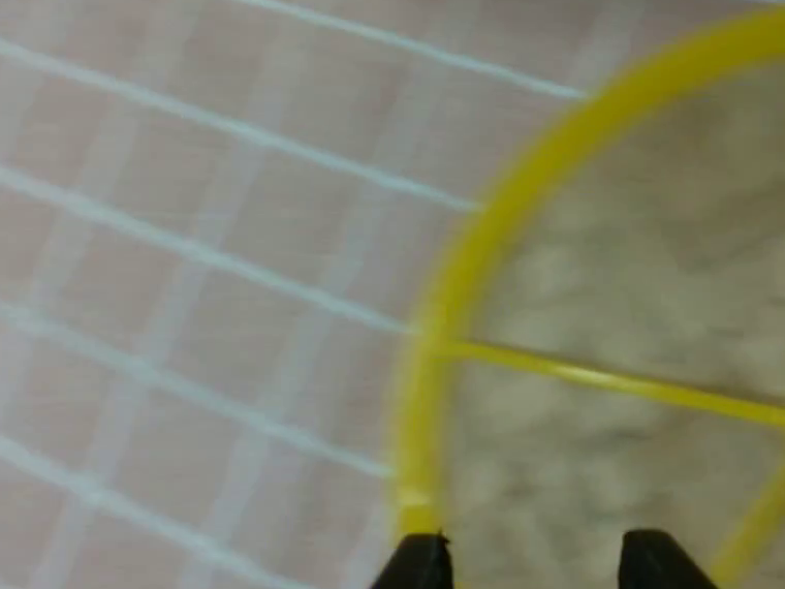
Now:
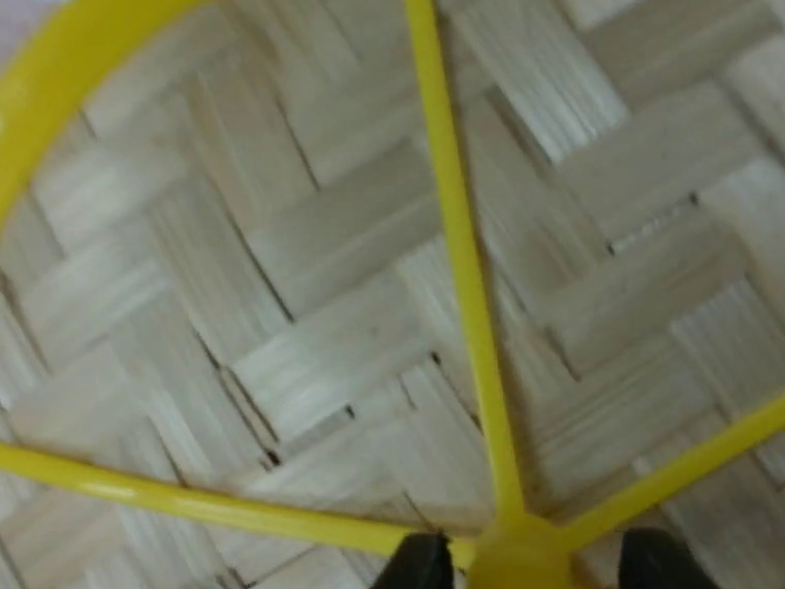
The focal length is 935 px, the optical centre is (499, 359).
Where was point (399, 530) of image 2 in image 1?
[753, 405]
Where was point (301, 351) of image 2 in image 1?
[699, 295]
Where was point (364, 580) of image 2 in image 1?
[723, 440]
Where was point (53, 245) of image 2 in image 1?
[553, 227]
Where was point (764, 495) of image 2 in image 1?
out of view
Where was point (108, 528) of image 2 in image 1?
[560, 396]
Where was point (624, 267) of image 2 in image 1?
out of view
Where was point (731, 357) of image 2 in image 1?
out of view
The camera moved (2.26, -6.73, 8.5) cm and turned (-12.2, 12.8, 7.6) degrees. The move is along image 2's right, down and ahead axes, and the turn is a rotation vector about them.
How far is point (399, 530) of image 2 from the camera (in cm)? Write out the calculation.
Match in image 1: (753, 405)
Lens distortion: small
With the camera's turn undone = (753, 405) rotated by (12.2, -12.8, -7.6) degrees = (531, 186)
Parallax in y = 186 − 530 = -344 px
Pixels from centre = 186 − 359 = -173 px
Depth = (focal length × move down − pixels from centre × move ahead) ÷ parallax = (935 × (-6.73) − (-173) × 8.5) ÷ (-344) = (-6292.55 − (-1470.5)) ÷ (-344) = -4822.05 ÷ (-344) = 14.0 cm
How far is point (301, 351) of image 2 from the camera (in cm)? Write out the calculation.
Match in image 1: (699, 295)
Lens distortion: small
With the camera's turn undone = (699, 295) rotated by (12.2, -12.8, -7.6) degrees = (467, 79)
Parallax in y = 79 − 351 = -272 px
Pixels from centre = 79 − 359 = -280 px
Depth = (focal length × move down − pixels from centre × move ahead) ÷ parallax = (935 × (-6.73) − (-280) × 8.5) ÷ (-272) = (-6292.55 − (-2380)) ÷ (-272) = -3912.55 ÷ (-272) = 14.4 cm
